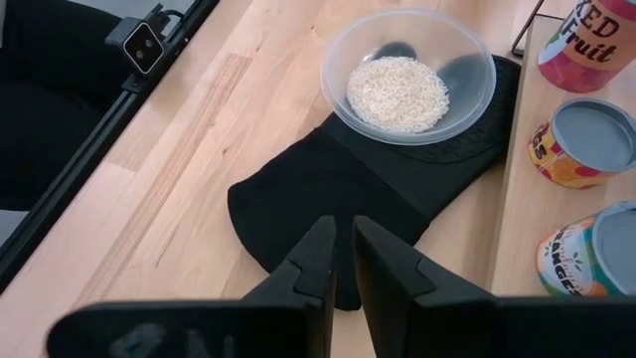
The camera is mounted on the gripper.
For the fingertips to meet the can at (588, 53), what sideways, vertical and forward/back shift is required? right: 8.4 inches, then up: 2.4 inches, then forward: 7.4 inches
